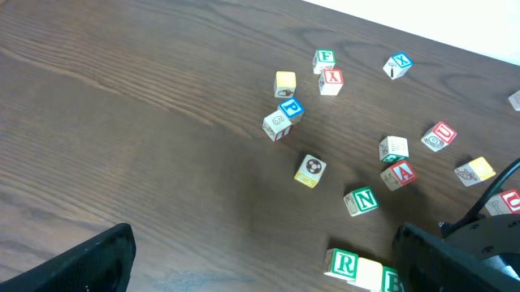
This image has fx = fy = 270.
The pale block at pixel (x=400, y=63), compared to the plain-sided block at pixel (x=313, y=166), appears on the right side in the image.
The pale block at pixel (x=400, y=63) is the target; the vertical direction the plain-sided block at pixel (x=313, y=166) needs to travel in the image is up.
